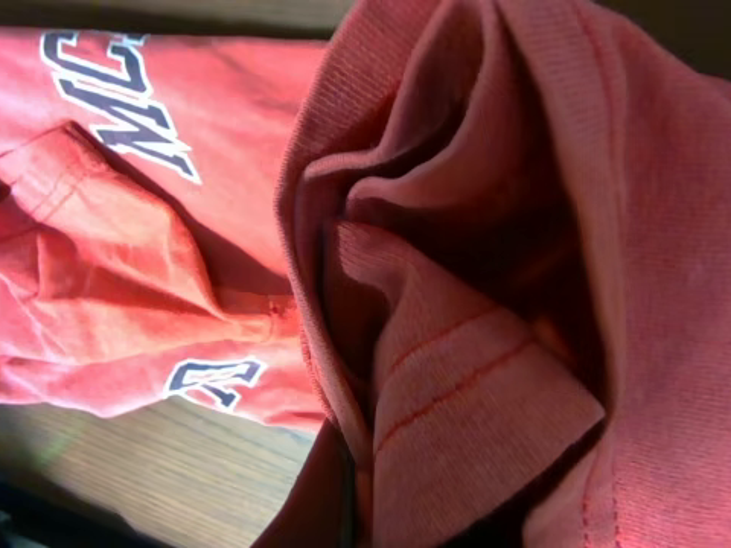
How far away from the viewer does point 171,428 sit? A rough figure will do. 0.28 m.
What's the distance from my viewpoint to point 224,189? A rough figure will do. 0.20 m.
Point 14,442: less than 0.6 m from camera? Yes.
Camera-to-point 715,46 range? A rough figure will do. 0.14 m.
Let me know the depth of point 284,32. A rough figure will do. 0.18 m.
